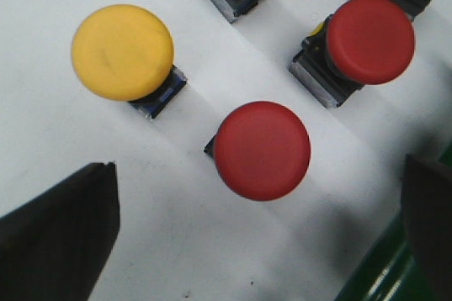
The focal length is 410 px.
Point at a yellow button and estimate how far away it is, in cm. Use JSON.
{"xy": [121, 44], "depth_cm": 16.1}
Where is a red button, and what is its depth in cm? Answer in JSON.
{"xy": [262, 151], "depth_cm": 16.0}
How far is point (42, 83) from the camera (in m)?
0.225
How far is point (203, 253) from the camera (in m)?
0.223
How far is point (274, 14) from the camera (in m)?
0.250
